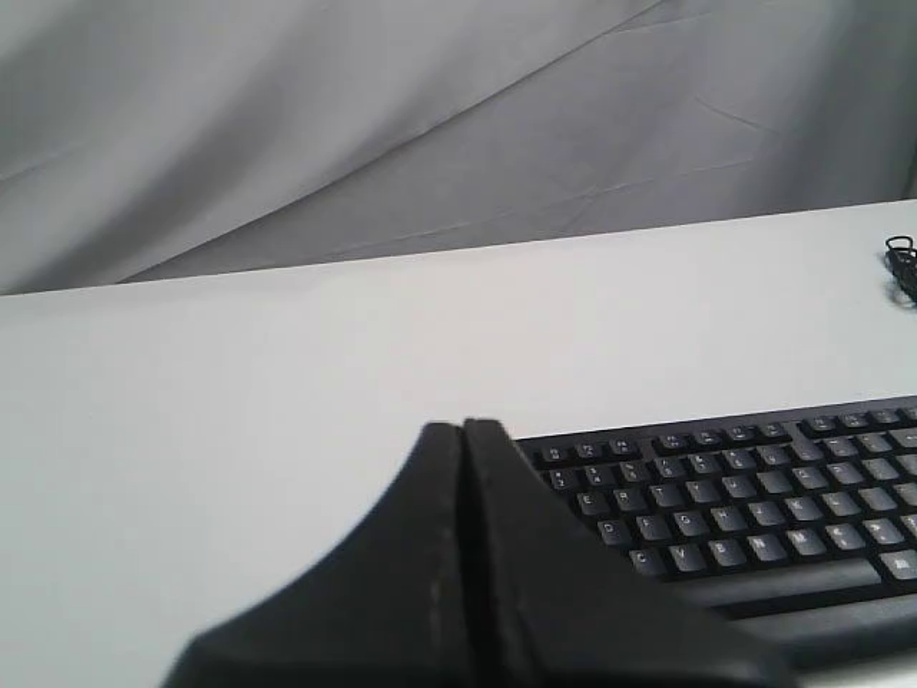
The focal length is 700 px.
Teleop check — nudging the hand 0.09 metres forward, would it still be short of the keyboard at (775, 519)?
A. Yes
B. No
A
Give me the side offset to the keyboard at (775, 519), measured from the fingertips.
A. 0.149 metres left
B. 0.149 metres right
B
